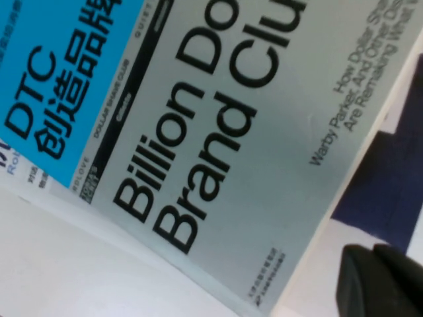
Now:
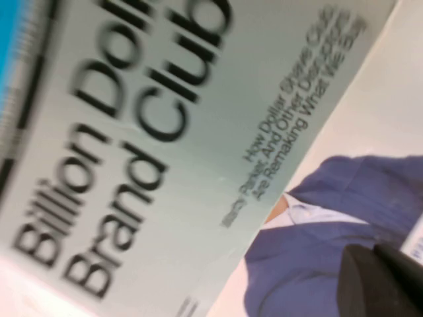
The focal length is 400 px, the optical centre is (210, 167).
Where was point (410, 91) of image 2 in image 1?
out of view
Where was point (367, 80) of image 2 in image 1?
out of view
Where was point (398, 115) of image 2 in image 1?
out of view
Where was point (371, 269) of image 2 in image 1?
on the gripper
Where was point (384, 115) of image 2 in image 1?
out of view
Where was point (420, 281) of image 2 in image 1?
on the gripper
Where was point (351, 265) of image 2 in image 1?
on the gripper
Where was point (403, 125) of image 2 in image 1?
out of view
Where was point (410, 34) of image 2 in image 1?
out of view
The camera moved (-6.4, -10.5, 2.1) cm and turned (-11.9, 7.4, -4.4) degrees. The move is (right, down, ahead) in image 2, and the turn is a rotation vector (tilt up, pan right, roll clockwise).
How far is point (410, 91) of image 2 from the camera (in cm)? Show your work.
Match in image 1: out of view, so can't triangulate
Depth by eye ≈ 15.1 cm
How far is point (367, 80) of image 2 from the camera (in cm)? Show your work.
Match in image 1: out of view, so can't triangulate
Depth by eye ≈ 15.3 cm
